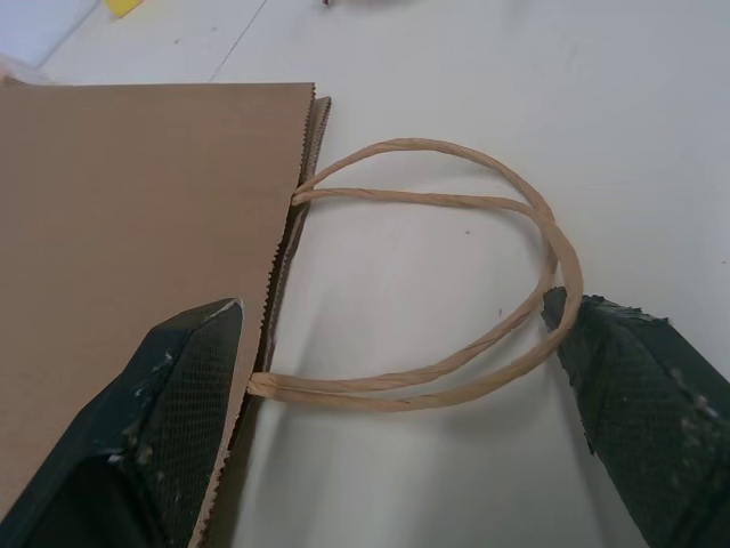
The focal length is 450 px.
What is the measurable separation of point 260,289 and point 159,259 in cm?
4.0

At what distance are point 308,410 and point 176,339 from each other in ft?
0.17

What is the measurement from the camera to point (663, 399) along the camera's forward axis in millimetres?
64

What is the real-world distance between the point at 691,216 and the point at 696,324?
0.095 ft

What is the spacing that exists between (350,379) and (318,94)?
143 millimetres

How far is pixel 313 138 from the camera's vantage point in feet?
0.58

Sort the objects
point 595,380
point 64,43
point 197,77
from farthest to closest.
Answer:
point 64,43
point 197,77
point 595,380

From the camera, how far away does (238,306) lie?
0.10 m

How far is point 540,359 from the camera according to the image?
9.2 cm

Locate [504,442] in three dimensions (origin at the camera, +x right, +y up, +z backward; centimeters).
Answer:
(3.0, -3.5, -9.5)

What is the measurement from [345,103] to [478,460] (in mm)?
151

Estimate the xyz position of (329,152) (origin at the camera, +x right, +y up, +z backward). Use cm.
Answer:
(-1.4, 4.8, -17.4)

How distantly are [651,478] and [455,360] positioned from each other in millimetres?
45

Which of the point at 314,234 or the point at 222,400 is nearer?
the point at 222,400

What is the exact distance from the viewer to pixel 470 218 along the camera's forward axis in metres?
0.13

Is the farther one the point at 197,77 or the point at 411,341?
the point at 197,77

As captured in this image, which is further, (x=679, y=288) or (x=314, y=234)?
(x=314, y=234)

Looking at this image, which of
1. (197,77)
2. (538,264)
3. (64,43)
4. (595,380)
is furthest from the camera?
(64,43)

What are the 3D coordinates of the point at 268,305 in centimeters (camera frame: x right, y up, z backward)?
(-2.9, -0.9, -13.5)

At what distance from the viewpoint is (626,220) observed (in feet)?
0.37

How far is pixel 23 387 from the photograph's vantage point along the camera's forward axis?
5.18 inches

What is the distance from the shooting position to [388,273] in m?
0.13

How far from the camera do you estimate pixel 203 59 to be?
0.29 meters
